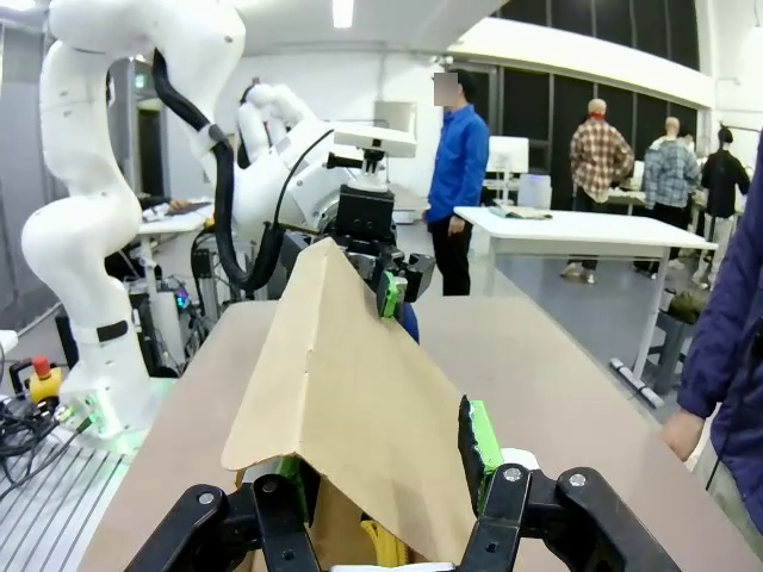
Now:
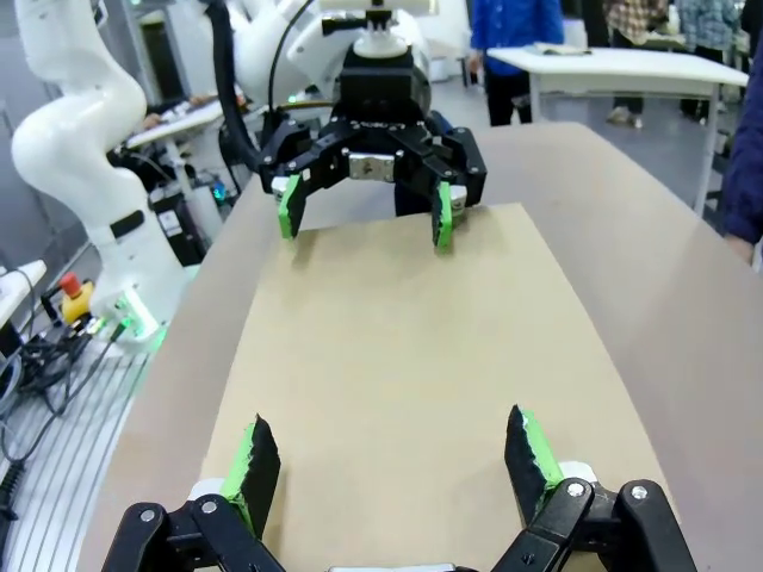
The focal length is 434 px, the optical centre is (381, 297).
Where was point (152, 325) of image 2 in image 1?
[116, 427]
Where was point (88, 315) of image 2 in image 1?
[55, 400]
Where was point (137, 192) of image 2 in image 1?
[125, 303]
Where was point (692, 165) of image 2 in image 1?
[637, 321]
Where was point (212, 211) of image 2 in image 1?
[173, 317]
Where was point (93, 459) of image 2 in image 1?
[49, 535]
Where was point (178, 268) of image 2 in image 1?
[146, 379]
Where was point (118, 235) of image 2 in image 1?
[102, 339]
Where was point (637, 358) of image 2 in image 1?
hidden
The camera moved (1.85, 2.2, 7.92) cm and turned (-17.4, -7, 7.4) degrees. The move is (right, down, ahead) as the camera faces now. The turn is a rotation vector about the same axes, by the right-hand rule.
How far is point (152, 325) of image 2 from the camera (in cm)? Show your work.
Same point in image 1: (116, 427)
Lens distortion: too large to triangulate
Depth: about 61.1 cm
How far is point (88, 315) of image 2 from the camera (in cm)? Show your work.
Same point in image 1: (55, 400)
Lens distortion: too large to triangulate
Depth: about 67.8 cm
